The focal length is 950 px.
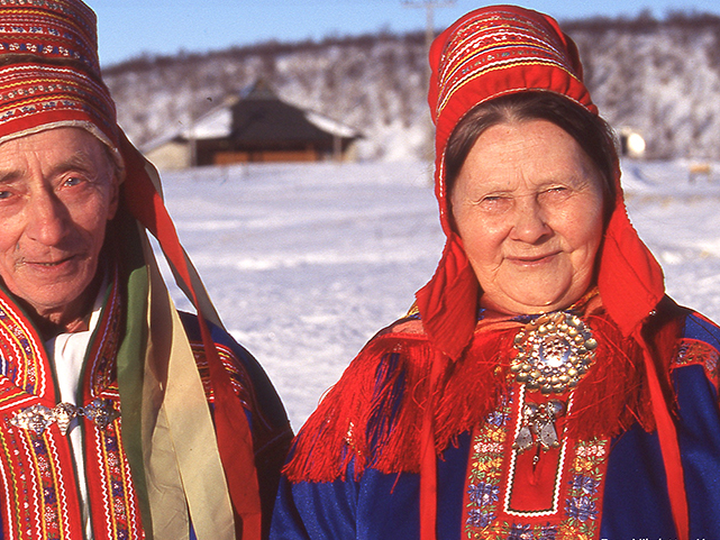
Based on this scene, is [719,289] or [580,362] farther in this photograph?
[719,289]

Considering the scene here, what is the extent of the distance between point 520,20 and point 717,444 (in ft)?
2.95

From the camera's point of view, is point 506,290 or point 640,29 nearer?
point 506,290

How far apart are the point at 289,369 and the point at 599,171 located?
188 inches

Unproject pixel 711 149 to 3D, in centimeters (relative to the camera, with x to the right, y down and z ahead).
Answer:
(1950, -668, 5441)

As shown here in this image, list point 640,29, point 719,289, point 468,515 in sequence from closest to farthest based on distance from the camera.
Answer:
point 468,515 → point 719,289 → point 640,29

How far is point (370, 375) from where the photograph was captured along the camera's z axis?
199cm

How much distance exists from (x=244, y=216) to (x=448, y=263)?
17927 mm

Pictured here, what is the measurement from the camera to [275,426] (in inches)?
94.4

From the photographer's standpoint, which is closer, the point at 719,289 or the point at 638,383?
the point at 638,383

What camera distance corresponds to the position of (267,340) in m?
7.26

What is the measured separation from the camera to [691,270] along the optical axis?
31.0 feet

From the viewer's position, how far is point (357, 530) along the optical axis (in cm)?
189

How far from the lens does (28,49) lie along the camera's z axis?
1935mm

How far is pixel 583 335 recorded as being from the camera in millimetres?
1912

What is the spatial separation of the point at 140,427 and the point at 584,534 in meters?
0.97

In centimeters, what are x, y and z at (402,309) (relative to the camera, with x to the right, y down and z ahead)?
(37, 34, 836)

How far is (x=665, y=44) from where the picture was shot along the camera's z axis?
64.0 m

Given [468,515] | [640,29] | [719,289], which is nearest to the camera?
[468,515]

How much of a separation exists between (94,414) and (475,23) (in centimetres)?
116

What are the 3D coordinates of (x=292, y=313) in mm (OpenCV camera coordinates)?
(-590, 383, 8281)

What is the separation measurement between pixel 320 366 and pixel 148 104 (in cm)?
5995

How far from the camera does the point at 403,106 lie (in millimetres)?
63815
